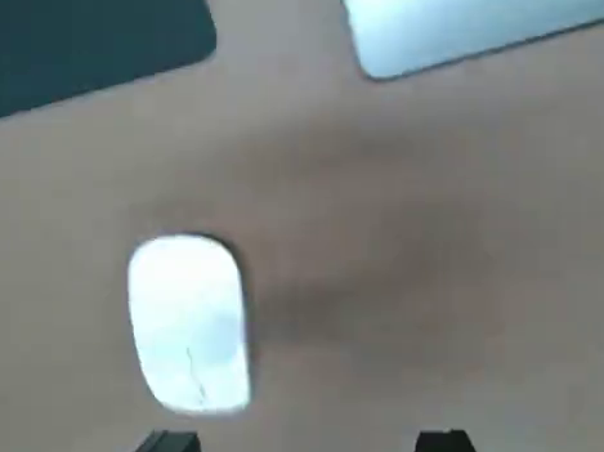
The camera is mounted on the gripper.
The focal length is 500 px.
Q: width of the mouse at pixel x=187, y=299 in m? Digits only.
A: 0.063
